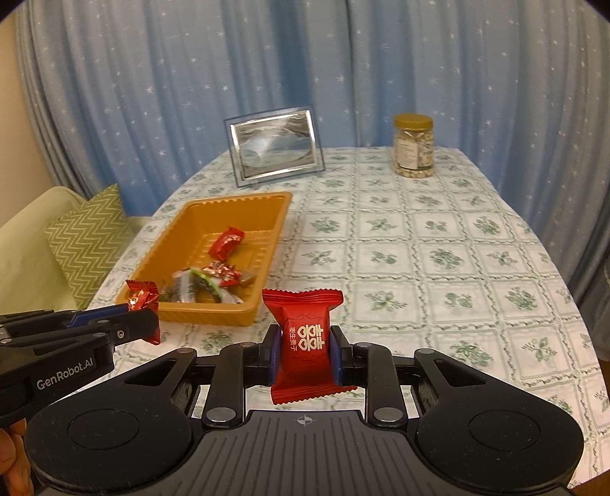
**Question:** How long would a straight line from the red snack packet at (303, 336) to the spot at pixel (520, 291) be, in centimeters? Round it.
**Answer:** 36 cm

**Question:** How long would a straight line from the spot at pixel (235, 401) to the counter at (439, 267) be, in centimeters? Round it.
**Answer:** 39 cm

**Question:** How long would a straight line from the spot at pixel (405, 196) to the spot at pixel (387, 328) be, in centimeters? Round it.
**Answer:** 32 cm

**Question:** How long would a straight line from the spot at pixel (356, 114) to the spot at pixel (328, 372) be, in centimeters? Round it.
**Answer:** 83 cm

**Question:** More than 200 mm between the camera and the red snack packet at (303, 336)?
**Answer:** no

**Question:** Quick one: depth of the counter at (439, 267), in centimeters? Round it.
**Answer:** 38 cm

